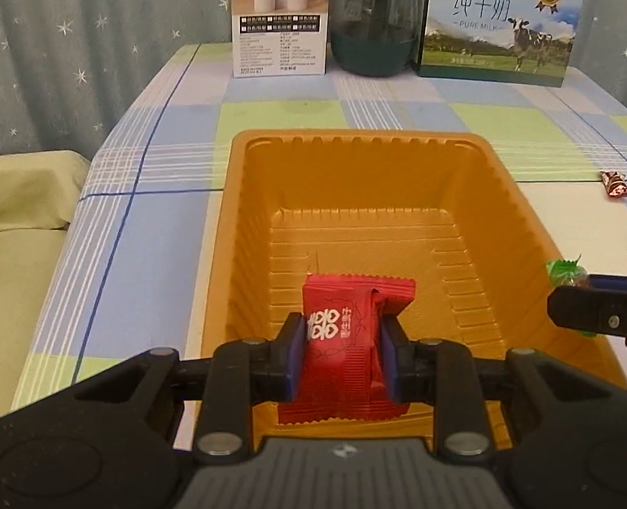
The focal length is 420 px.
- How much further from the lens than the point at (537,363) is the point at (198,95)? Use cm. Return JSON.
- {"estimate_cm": 43.1}
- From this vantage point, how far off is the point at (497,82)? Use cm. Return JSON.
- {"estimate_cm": 58.4}
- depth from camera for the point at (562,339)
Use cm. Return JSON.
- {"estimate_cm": 21.7}
